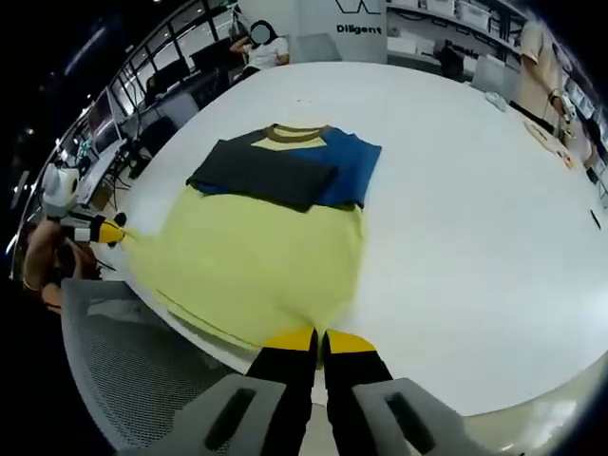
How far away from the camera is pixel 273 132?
0.377 metres

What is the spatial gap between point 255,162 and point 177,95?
2.133 meters

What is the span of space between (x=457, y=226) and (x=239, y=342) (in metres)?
0.310

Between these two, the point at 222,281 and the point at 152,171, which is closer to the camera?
the point at 222,281

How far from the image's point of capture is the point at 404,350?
0.171 metres

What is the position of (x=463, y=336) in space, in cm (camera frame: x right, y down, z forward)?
(17.0, 11.4, 16.2)

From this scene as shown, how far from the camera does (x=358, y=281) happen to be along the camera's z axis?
0.706ft

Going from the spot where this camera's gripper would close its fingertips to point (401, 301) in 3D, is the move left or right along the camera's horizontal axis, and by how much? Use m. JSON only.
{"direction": "right", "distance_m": 0.083}

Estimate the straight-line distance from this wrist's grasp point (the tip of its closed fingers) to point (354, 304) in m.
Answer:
0.084

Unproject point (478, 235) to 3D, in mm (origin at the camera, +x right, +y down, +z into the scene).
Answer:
(233, -3, 216)

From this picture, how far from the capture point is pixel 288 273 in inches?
8.96

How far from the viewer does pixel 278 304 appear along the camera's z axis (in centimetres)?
20.0

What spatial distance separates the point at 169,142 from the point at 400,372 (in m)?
0.858

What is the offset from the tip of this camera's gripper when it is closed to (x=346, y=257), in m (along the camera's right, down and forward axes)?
(0.025, -0.032, 0.101)

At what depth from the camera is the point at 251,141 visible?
37.4 centimetres

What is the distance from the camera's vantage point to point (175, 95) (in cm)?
130.4

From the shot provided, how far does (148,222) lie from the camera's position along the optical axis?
1.061 feet

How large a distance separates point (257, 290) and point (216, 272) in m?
0.066

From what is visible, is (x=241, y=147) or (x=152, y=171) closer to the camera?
(x=241, y=147)

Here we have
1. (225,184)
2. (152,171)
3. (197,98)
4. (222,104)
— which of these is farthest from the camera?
(197,98)

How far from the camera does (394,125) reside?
0.353 metres

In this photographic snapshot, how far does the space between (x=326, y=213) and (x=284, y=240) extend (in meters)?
0.066

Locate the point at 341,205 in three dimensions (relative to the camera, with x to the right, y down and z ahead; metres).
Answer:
(0.035, -0.042, 0.265)

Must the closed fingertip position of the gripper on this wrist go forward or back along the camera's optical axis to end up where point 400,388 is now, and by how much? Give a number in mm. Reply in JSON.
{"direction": "back", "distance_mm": 78}

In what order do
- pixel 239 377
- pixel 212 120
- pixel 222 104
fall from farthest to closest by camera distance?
1. pixel 222 104
2. pixel 212 120
3. pixel 239 377

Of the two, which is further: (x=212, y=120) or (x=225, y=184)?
(x=212, y=120)

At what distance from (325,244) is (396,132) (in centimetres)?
28.5
